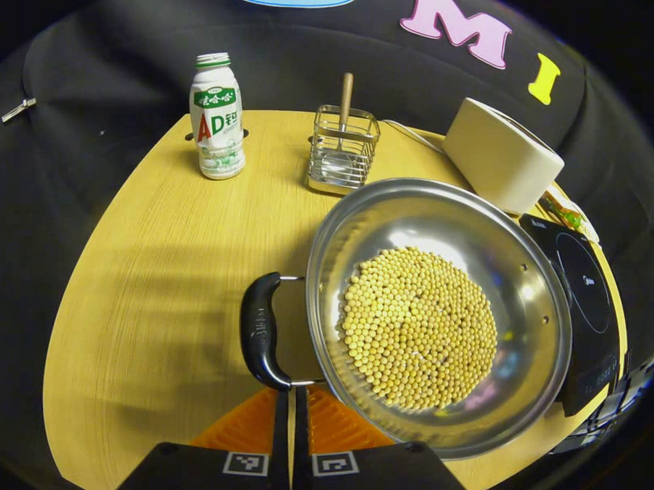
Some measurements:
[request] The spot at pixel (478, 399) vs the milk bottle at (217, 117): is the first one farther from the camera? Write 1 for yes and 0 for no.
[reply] 0
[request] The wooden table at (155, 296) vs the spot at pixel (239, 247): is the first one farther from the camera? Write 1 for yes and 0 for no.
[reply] 0
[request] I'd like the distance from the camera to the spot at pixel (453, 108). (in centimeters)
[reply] That's 59.3 cm.
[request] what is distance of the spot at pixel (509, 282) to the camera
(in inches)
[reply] Looks like 9.9 in.
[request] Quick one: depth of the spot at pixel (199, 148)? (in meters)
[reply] Somewhere near 0.276 m.
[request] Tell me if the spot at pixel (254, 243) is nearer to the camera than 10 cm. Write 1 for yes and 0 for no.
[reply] 0
